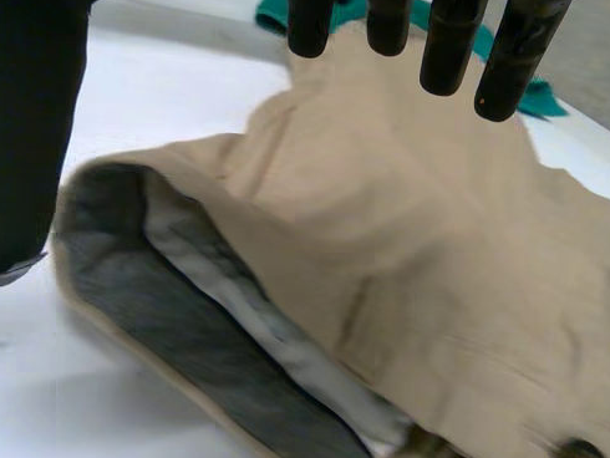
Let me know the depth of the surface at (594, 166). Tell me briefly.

Approximately 52.9cm.

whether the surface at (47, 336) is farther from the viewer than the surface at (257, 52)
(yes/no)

no

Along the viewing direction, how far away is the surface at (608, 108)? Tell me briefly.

Roughly 71.6cm from the viewpoint.

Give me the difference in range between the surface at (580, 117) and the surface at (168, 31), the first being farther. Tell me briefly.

It's 26.8cm deeper.

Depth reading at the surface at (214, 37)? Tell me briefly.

47.1cm or so.

